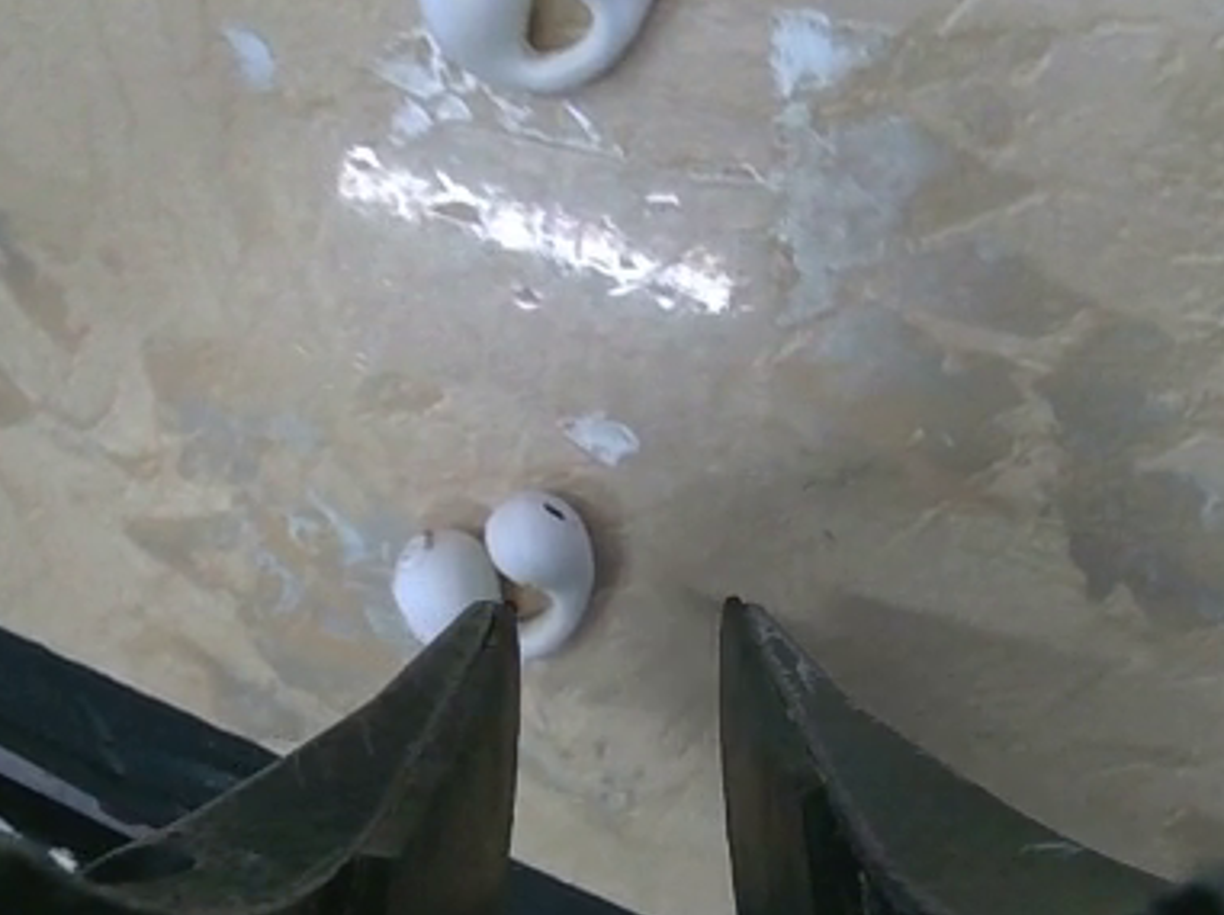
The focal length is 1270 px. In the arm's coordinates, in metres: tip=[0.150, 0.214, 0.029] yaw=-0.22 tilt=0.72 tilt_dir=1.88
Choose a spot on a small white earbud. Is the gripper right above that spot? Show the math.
Small white earbud: pixel (541, 547)
Going straight down, the gripper lands at: (678, 577)
Gap right in the image ~ -0.014 m
Gap up in the image ~ 0.005 m
Image right, in the arm's axes = (cos(yaw), sin(yaw)) = (cos(-0.22), sin(-0.22)) = (0.976, -0.218)
Image up, in the arm's axes = (-sin(yaw), cos(yaw)) = (0.218, 0.976)
Move = gap right * image right + gap up * image up = -0.014 * (0.976, -0.218) + 0.005 * (0.218, 0.976) = (-0.013, 0.008) m
New position = tip + move = (0.150, 0.214) + (-0.013, 0.008) = (0.137, 0.222) m
Length of the move = sqrt((-0.013)**2 + 0.008**2) = 0.015 m
Lined up (within 0.02 m)? 0.015 < 0.02, so yes
